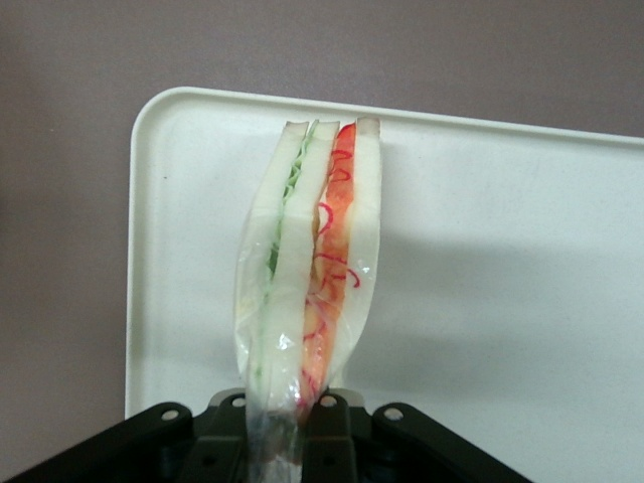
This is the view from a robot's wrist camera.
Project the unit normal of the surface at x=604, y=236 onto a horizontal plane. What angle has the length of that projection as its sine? 0 deg
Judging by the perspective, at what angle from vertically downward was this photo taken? 10 deg
